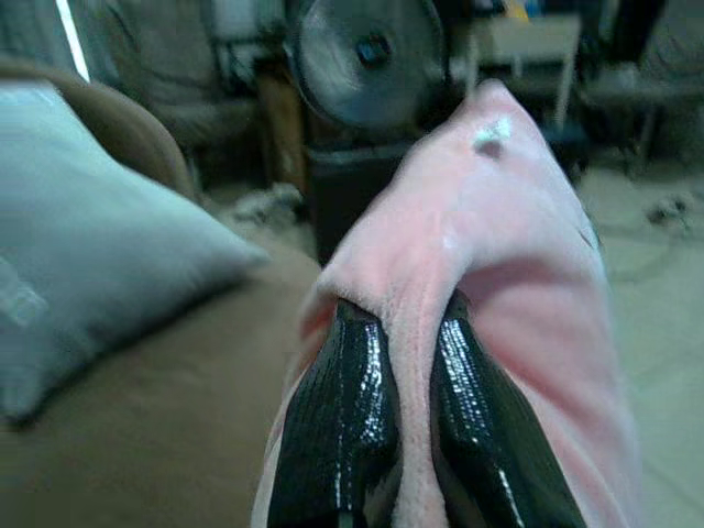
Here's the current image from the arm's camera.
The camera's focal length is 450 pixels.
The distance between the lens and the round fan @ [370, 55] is 131.4cm.
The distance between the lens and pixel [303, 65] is 132.2cm.
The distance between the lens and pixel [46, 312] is 36.7cm.
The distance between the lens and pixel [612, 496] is 10.9cm.
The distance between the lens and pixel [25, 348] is 35.7cm.
